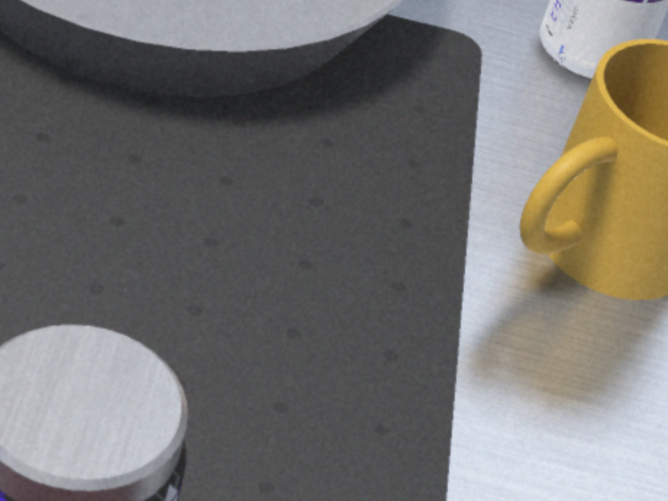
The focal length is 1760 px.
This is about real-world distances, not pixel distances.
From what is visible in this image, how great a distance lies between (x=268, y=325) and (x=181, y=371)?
0.143 ft

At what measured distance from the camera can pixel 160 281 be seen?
681 millimetres

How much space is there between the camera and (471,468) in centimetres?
64.8

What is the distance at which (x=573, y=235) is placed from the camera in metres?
0.717

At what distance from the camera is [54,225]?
0.690 m

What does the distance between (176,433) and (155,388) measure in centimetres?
1.5

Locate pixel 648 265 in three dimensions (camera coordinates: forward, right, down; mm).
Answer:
(718, 129, 6)

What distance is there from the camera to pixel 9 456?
438 mm

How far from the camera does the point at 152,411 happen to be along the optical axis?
1.500 ft

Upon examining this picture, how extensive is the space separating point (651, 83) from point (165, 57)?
7.99 inches

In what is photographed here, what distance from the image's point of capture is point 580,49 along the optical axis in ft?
2.698

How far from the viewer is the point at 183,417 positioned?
1.506ft

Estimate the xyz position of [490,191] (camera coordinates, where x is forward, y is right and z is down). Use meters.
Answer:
(0.762, 0.068, -0.026)

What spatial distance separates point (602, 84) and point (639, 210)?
52mm
